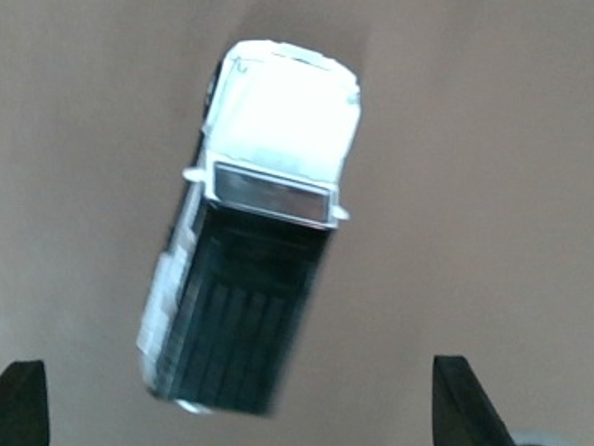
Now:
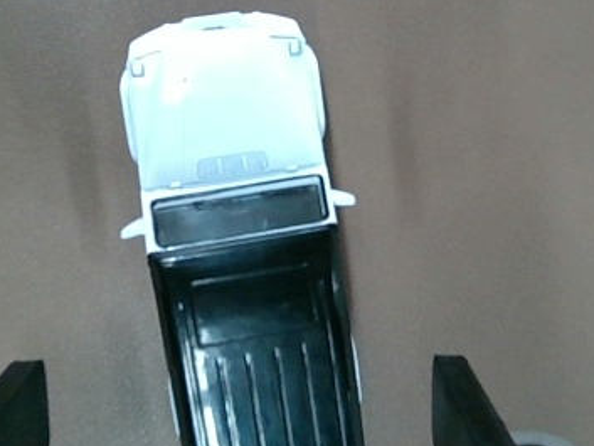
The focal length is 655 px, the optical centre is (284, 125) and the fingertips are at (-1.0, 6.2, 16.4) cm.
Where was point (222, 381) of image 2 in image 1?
[212, 298]
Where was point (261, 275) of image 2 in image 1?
[271, 241]
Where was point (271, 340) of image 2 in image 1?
[258, 287]
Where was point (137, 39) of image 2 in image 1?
[245, 43]
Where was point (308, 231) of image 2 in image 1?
[311, 226]
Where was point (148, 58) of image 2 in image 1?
[253, 62]
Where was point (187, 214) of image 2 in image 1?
[235, 180]
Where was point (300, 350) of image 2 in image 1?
[272, 300]
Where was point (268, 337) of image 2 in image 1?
[257, 284]
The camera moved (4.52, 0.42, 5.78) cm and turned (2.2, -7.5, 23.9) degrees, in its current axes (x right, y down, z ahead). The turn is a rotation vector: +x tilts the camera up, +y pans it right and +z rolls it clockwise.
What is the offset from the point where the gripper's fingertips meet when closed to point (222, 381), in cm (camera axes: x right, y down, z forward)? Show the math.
In image 1: (212, 298)
Lens distortion: small
With the camera's turn undone = (212, 298) rotated by (-2.2, 7.5, -23.9) degrees = (378, 322)
Parallax in x = 378 - 222 = 156 px
Pixels from centre = 378 - 284 = 94 px
Depth = (focal length * move right - pixels from centre * move ahead) / parallax = (655 * 4.52 - 94 * 5.78) / 156 = (2960.6 - 543.32) / 156 = 2417.28 / 156 = 15.5 cm
Right of the camera = (x - centre x) * depth / focal length = (222 - 284) * 15.5 / 655 = -1.5 cm
Down from the camera = (y - centre y) * depth / focal length = (381 - 125) * 15.5 / 655 = 6.1 cm
From the fingertips = (right, down, depth) - fingertips = (-1.5, 6.1, 15.5) - (-1.0, 6.2, 16.4) = (-0.5, -0.1, -0.9) cm
If I closed now, would that point be between the fingertips? yes
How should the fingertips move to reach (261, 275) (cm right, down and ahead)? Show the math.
In image 1: (271, 241)
Lens distortion: small
With the camera's turn undone = (271, 241) rotated by (-2.2, 7.5, -23.9) degrees = (409, 245)
Parallax in x = 409 - 261 = 148 px
Pixels from centre = 409 - 284 = 125 px
Depth = (focal length * move right - pixels from centre * move ahead) / parallax = (655 * 4.52 - 125 * 5.78) / 148 = (2960.6 - 722.5) / 148 = 2238.1 / 148 = 15.1 cm
Right of the camera = (x - centre x) * depth / focal length = (261 - 284) * 15.1 / 655 = -0.5 cm
Down from the camera = (y - centre y) * depth / focal length = (275 - 125) * 15.1 / 655 = 3.5 cm
From the fingertips = (right, down, depth) - fingertips = (-0.5, 3.5, 15.1) - (-1.0, 6.2, 16.4) = (0.5, -2.7, -1.3) cm
If I closed now, would that point be between the fingertips? no
